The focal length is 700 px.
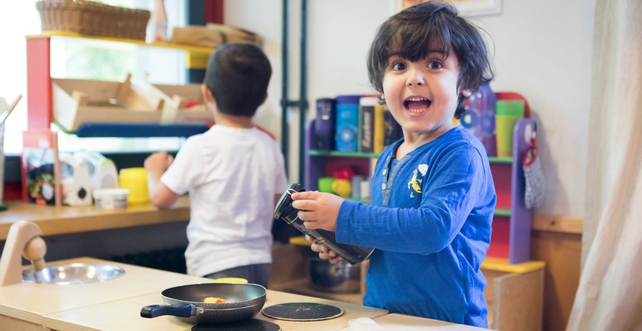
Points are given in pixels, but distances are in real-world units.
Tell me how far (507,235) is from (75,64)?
6.42 feet

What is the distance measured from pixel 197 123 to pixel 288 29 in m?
0.73

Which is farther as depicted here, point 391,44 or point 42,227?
point 42,227

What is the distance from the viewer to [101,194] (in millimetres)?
2562

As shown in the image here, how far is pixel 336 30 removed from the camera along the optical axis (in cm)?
325

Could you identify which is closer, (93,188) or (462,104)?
(462,104)

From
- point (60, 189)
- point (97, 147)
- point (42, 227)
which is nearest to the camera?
point (42, 227)

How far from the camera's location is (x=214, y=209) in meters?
2.19

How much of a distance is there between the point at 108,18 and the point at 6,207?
84 centimetres

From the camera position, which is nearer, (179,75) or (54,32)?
(54,32)

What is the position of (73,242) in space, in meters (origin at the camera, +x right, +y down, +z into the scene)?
(-0.99, 0.31, 2.79)

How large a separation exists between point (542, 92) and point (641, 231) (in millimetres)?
664

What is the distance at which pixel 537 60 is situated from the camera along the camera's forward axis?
8.70 ft

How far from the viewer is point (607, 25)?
2381 mm

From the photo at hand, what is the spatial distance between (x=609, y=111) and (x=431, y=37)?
1.23 m

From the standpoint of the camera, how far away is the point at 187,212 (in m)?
2.62

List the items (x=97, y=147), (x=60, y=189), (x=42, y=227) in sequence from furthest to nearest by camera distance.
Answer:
1. (x=97, y=147)
2. (x=60, y=189)
3. (x=42, y=227)

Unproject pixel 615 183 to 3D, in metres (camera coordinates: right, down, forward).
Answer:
(0.97, 0.06, 2.29)

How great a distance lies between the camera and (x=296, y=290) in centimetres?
310

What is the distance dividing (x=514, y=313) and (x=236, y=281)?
1.22 meters

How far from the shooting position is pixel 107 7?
9.03ft

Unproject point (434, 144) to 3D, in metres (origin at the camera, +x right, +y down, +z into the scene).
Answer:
(0.24, -0.04, 1.45)

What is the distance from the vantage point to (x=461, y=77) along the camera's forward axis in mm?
1486
